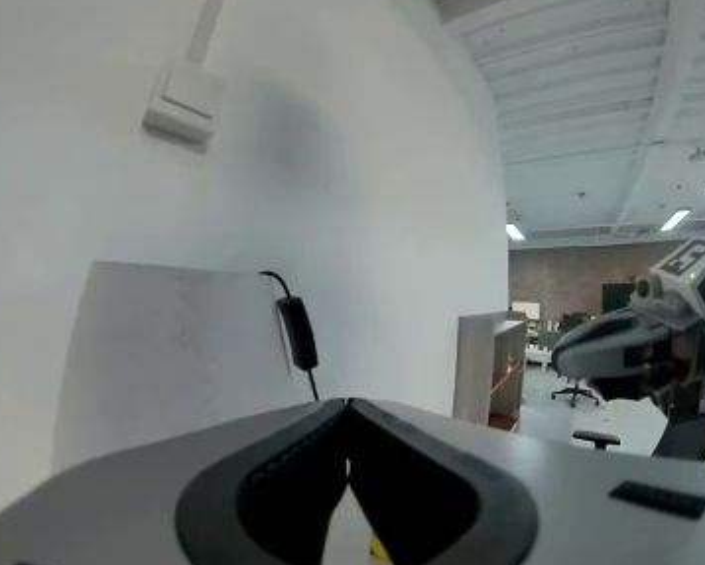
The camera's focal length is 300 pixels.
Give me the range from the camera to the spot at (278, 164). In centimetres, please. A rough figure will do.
47 centimetres
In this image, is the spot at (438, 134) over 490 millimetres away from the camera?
yes
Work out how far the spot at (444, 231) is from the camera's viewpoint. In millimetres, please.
1015 millimetres
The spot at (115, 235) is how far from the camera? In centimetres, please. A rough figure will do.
29 centimetres
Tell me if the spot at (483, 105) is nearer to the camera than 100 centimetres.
no
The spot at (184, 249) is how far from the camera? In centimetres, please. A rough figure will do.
35 centimetres
